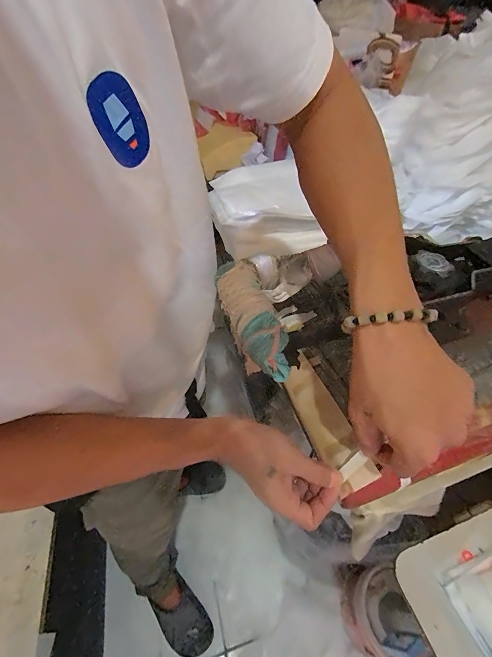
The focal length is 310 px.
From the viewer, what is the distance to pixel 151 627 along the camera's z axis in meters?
0.99

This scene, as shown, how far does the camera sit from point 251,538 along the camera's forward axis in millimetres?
1043

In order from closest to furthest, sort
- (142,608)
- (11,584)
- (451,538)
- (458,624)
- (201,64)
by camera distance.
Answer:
(201,64) < (458,624) < (451,538) < (11,584) < (142,608)

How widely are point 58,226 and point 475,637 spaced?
0.58m

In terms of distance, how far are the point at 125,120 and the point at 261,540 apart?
1200mm

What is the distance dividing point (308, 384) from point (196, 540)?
0.95m

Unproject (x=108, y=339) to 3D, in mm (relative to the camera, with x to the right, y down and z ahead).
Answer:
(-128, 11, 285)

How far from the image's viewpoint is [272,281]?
1.224 ft

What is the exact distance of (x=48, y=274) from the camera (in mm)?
206

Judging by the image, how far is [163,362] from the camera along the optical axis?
0.37 meters

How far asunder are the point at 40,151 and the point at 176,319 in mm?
215

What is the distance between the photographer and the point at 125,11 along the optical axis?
0.588 ft

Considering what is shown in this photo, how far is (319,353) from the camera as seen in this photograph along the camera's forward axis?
41.3 centimetres

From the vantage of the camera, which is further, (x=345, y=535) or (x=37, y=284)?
(x=345, y=535)

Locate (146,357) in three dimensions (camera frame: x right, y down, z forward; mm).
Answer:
(-111, 33, 342)

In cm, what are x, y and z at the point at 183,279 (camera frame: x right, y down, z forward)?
(-6.9, -5.4, 34.0)

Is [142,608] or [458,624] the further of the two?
[142,608]

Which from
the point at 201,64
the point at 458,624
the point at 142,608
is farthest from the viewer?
the point at 142,608

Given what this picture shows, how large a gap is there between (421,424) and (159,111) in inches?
11.70

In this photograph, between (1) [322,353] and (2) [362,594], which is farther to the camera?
(2) [362,594]

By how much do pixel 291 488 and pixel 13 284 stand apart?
28.9cm

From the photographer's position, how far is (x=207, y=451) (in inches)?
11.91

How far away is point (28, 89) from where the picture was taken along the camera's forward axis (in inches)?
5.97
